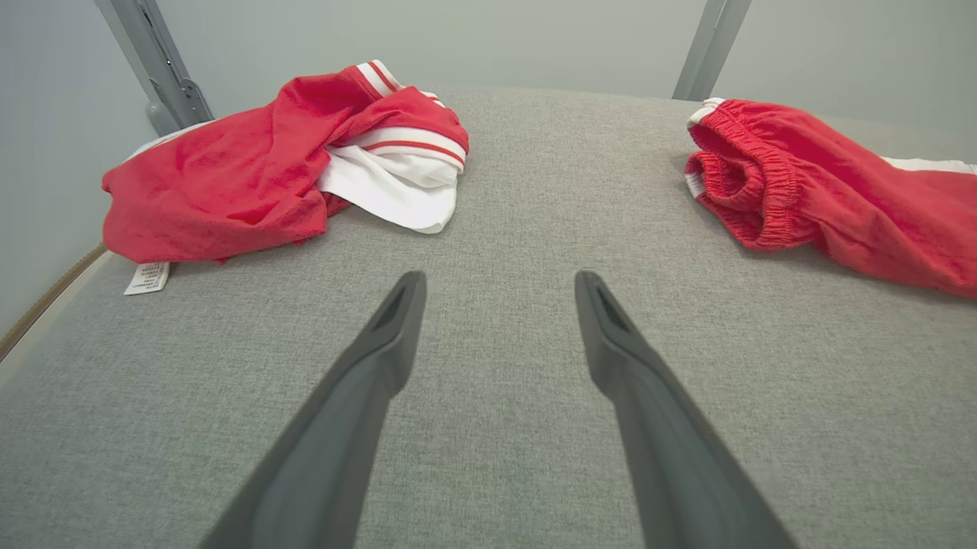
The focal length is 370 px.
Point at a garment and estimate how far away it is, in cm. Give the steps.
Position in the image: (218, 197)
Edge pixels: (102, 185), (467, 138)
Span in pixels = √((467 − 102)² + (185 − 138)²) = 368 px
Real span ≈ 23.9 cm
Depth = focal length × real span ÷ span in pixels = 370 × 23.9 ÷ 368 = 24.0 cm
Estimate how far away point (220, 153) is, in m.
0.253
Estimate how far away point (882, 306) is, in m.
0.220
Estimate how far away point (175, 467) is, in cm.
16.0
